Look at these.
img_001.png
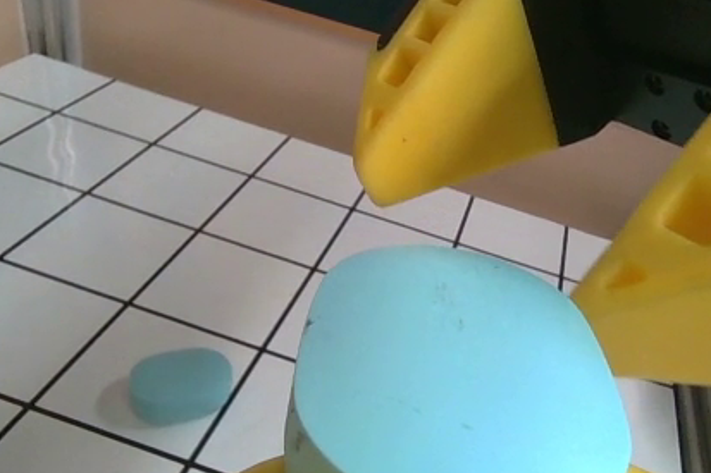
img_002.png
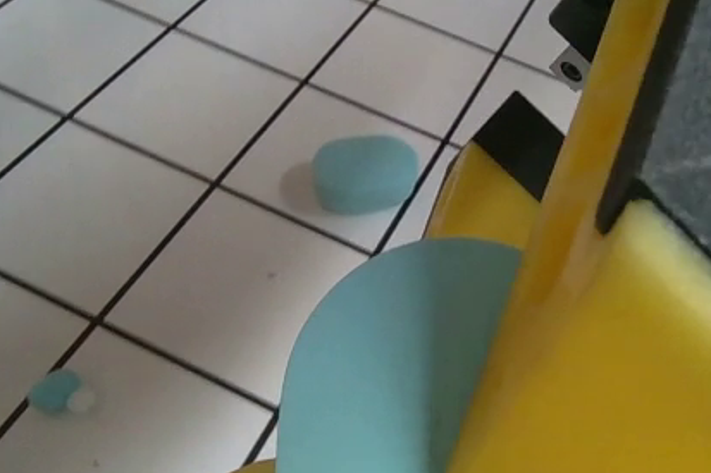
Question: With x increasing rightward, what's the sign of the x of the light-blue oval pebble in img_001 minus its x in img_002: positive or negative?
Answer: negative

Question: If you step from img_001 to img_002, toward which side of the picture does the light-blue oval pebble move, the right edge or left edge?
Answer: right edge

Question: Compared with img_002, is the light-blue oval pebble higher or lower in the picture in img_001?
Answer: lower

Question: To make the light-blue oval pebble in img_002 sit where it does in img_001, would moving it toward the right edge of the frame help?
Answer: no

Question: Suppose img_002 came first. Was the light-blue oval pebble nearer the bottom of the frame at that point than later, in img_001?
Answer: no

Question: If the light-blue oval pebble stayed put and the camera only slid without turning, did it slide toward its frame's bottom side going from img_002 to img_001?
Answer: no

